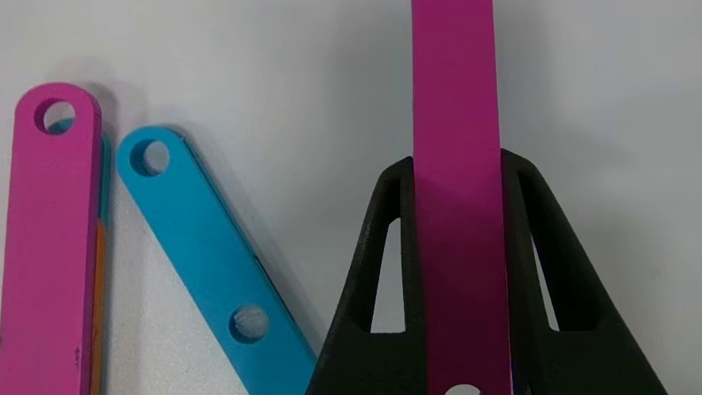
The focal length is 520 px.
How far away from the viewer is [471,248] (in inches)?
4.69

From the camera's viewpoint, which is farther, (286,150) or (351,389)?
(286,150)

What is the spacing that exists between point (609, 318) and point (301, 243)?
0.276 ft

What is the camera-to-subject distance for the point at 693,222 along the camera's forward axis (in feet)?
0.456

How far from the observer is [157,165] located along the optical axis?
14.9 centimetres

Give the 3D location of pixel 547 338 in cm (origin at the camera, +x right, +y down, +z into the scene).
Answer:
(3.2, 2.3, 8.1)

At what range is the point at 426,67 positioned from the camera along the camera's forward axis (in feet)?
0.409

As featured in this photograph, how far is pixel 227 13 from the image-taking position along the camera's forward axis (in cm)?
15.3

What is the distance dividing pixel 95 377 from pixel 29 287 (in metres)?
0.028

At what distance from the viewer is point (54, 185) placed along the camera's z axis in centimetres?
13.9

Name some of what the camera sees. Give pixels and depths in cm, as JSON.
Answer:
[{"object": "blue diagonal", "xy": [208, 252], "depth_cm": 14.0}, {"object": "pink strip", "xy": [454, 61], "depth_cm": 12.4}]

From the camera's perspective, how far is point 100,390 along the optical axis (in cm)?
14.4

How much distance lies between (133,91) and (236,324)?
0.070 meters

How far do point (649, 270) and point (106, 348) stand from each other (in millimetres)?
150

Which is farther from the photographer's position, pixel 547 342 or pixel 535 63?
pixel 535 63

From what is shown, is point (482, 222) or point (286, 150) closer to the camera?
point (482, 222)

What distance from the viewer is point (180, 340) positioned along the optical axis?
144 mm

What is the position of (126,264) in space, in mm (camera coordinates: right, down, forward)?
(-59, 18, 147)
